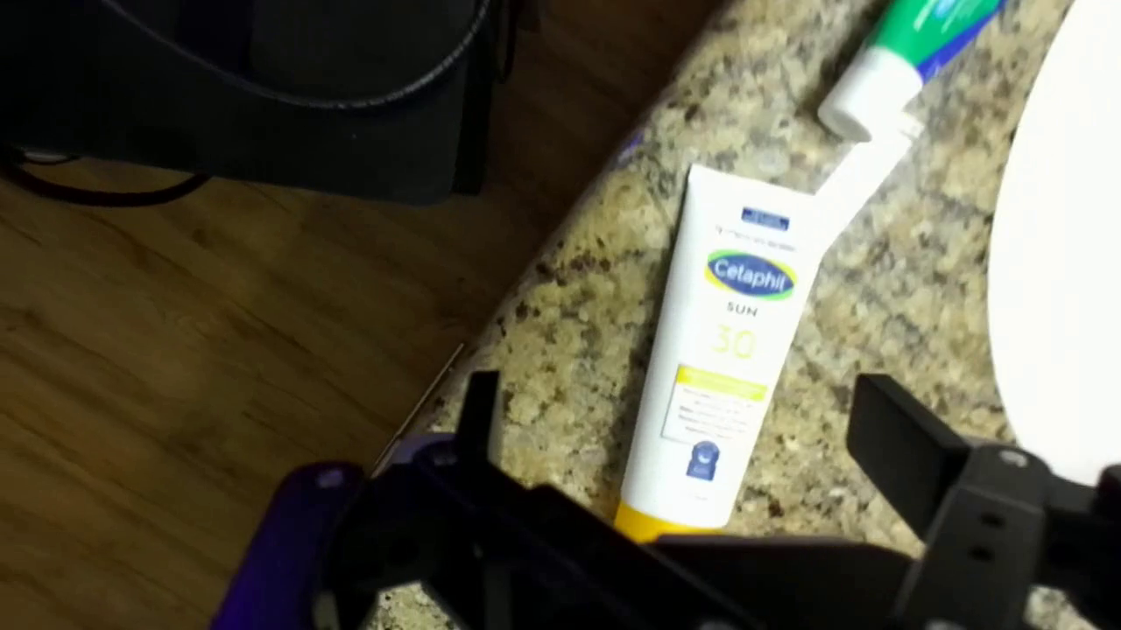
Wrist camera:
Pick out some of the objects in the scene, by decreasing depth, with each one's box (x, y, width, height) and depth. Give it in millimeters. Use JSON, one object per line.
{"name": "white sunscreen tube", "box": [615, 117, 306, 425], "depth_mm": 239}
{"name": "green toothpaste tube", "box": [818, 0, 187, 142], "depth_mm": 212}

